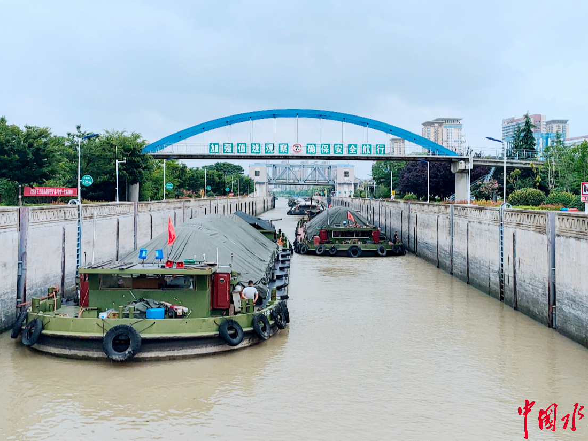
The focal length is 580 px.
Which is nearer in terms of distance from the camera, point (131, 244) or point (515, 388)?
point (515, 388)

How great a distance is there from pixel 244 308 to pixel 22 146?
24763mm

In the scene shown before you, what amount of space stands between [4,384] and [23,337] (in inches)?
60.8

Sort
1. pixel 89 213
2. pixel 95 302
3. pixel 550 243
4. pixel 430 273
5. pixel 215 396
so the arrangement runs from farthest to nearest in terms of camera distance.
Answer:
1. pixel 430 273
2. pixel 89 213
3. pixel 550 243
4. pixel 95 302
5. pixel 215 396

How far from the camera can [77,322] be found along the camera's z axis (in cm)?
1341

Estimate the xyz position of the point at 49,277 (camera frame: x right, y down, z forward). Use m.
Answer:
(-8.13, 1.90, 19.36)

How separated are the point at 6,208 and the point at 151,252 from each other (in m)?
4.42

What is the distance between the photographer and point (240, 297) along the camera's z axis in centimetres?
1537

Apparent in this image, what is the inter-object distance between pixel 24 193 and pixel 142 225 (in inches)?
288

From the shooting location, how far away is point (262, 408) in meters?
11.5

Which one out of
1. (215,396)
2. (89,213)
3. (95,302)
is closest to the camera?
(215,396)

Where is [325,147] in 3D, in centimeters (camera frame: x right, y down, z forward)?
(279, -648, 5164)

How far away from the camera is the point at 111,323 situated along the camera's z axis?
43.1 ft

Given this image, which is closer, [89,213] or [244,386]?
[244,386]

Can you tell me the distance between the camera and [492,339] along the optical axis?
16.7 meters

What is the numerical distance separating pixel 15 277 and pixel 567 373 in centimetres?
1483

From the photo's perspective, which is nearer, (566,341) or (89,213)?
(566,341)

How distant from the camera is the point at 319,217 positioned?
140ft

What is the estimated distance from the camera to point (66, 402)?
11.6 m

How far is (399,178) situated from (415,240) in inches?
1442

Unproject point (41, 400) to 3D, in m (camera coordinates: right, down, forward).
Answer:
(-5.05, 3.60, 11.63)

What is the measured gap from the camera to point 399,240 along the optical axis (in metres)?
42.8

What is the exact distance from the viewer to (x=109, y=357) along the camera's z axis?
13.0m
